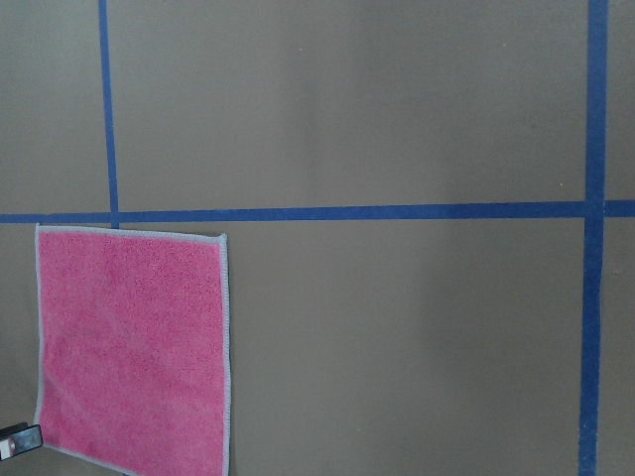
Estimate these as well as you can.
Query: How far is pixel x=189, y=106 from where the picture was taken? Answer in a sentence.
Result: In camera coordinates, pixel x=189, y=106 has a depth of 0.393 metres.
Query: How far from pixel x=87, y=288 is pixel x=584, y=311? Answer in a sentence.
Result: Pixel x=87, y=288 lies at a distance from pixel x=584, y=311 of about 0.430 metres.
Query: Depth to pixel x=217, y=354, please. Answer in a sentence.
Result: The scene depth at pixel x=217, y=354 is 0.394 metres.
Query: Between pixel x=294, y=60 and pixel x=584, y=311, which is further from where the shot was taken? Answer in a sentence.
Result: Comparing how far pixel x=584, y=311 and pixel x=294, y=60 are from the camera, the farther is pixel x=294, y=60.
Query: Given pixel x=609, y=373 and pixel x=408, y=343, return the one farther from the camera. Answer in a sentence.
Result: Seen from the camera, of pixel x=609, y=373 and pixel x=408, y=343 the further one is pixel x=408, y=343.
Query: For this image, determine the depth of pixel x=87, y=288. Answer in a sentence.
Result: The camera sees pixel x=87, y=288 at a depth of 0.455 metres.
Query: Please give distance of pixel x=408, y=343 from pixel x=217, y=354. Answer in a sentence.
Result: Taking depth into account, pixel x=408, y=343 and pixel x=217, y=354 are 0.167 metres apart.
